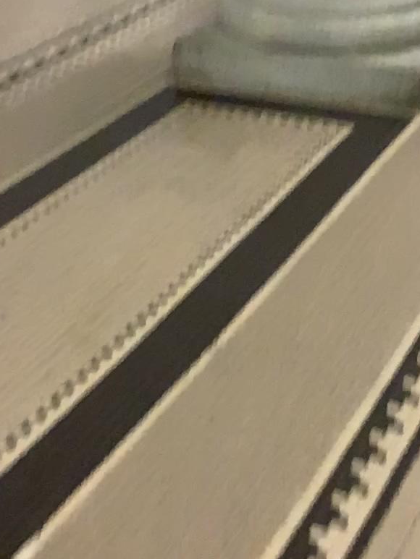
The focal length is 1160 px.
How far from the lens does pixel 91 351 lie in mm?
1996

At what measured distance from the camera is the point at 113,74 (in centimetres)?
329

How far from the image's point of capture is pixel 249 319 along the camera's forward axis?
2.08 metres

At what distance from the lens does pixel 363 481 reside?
1661 millimetres

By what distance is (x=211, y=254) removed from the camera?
2.31 meters

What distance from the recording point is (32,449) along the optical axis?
5.76ft

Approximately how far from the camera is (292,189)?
2.57 metres

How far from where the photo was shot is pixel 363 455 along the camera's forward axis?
5.63 ft

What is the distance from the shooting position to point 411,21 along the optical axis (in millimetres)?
3009
